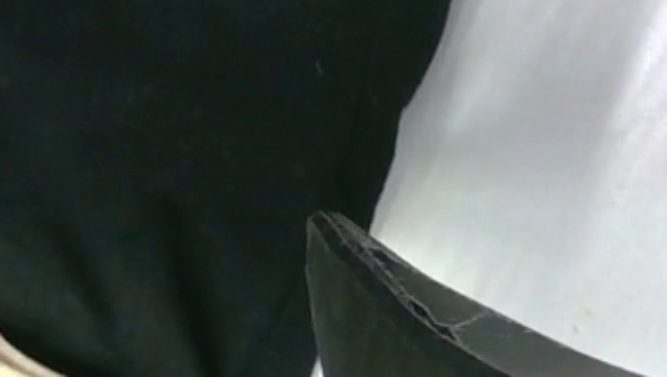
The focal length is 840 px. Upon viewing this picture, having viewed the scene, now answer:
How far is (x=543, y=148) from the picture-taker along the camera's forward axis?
15.4cm

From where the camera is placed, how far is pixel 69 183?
0.519ft

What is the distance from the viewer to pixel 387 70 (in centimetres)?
14.7

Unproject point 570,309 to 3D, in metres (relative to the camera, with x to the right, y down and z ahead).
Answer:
(0.041, 0.021, 0.164)

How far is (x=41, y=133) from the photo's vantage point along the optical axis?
0.15 meters

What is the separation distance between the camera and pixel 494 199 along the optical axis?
0.520ft

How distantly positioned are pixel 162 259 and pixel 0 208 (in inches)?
1.36

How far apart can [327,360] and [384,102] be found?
0.04m

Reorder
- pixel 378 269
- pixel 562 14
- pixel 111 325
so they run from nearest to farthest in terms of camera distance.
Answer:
pixel 378 269
pixel 562 14
pixel 111 325

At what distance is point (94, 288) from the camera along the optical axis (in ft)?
0.55

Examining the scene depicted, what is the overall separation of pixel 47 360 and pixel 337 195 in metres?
0.08

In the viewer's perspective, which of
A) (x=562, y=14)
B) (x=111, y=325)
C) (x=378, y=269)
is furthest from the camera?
(x=111, y=325)

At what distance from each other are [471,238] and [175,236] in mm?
55

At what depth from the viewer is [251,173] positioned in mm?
156

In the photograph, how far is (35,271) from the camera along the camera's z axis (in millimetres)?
168

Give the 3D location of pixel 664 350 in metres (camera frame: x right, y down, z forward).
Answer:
(0.056, 0.028, 0.164)

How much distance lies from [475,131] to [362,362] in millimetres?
56

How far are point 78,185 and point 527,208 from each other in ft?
0.27

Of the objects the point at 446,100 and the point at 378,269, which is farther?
the point at 446,100

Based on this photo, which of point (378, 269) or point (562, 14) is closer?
point (378, 269)

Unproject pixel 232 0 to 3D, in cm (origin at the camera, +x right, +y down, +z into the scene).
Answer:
(-1.8, -3.3, 14.5)

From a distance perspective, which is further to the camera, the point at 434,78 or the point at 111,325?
the point at 111,325

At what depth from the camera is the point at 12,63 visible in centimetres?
14.9
